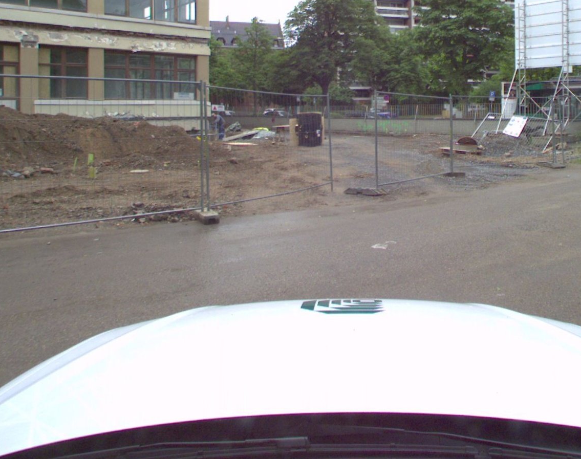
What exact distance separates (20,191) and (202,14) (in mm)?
20424

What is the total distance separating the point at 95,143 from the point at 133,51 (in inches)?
488

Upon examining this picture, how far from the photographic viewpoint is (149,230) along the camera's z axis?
708cm

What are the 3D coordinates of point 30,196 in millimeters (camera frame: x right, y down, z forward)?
(-4626, -647, 9478)

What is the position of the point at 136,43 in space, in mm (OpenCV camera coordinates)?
(-8021, -9426, 25171)

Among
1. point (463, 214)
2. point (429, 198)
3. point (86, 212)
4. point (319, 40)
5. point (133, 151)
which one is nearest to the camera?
point (463, 214)

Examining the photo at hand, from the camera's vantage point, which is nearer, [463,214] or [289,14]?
[463,214]

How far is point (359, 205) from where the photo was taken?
845 cm

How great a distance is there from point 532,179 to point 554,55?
510 inches

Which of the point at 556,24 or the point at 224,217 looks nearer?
the point at 224,217

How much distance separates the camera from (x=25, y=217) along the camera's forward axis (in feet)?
26.0

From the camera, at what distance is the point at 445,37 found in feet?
89.8

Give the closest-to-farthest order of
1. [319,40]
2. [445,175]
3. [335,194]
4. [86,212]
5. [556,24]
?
1. [86,212]
2. [335,194]
3. [445,175]
4. [556,24]
5. [319,40]

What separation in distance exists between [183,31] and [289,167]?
16.6 m

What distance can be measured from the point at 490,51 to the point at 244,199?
76.2ft

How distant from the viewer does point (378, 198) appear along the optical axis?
358 inches

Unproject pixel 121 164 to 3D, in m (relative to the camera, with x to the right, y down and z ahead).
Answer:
(-4.73, -1.86, 14.41)

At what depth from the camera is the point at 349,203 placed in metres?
8.71

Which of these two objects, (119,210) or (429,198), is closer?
(119,210)

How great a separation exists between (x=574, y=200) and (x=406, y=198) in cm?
289

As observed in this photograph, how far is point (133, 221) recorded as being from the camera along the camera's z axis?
752 cm

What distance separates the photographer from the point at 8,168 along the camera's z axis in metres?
12.3

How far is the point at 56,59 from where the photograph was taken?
93.6ft
